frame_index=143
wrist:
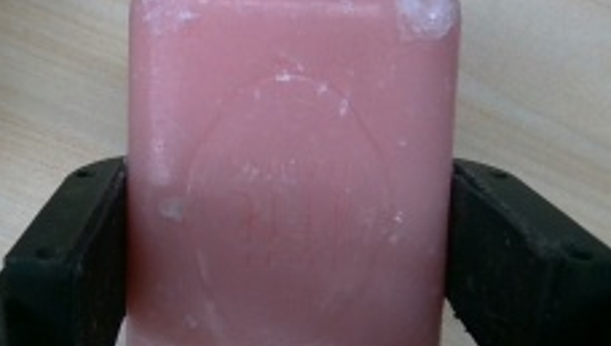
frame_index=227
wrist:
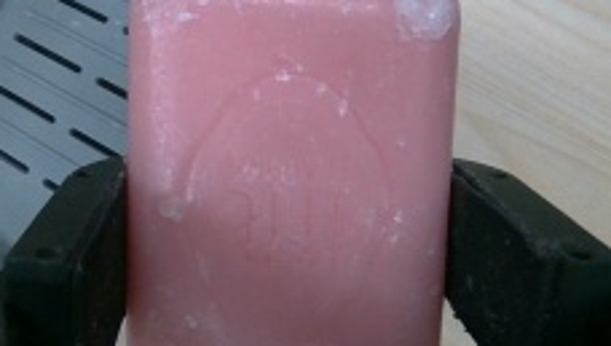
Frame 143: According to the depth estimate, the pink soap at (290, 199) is 0.086 meters from the camera.
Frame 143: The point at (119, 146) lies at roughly 0.144 meters from the camera.
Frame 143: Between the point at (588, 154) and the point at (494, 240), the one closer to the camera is the point at (494, 240).
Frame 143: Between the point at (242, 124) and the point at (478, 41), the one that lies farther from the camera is the point at (478, 41).
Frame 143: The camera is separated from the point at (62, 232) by 0.072 meters.
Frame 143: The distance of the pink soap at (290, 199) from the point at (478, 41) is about 0.085 meters.
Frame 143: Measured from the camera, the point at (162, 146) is 0.085 meters away.
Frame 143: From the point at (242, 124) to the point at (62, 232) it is 0.029 meters.
